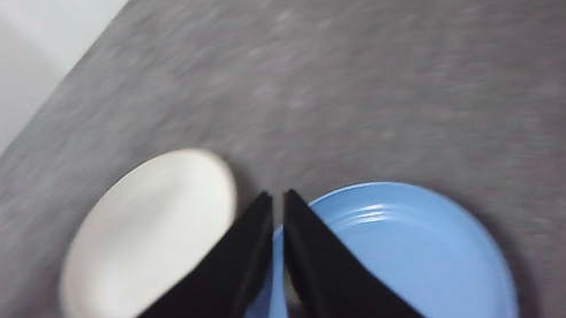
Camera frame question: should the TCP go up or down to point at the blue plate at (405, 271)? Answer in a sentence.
The answer is down.
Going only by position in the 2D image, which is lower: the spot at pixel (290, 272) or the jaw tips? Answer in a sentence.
In the 2D image, the spot at pixel (290, 272) appears lower than the jaw tips.
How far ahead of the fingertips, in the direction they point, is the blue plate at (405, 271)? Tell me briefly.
The blue plate at (405, 271): 208 mm.
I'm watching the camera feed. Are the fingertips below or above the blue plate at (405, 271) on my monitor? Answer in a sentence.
In the picture, the fingertips are above the blue plate at (405, 271).
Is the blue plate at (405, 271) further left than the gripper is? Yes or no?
No
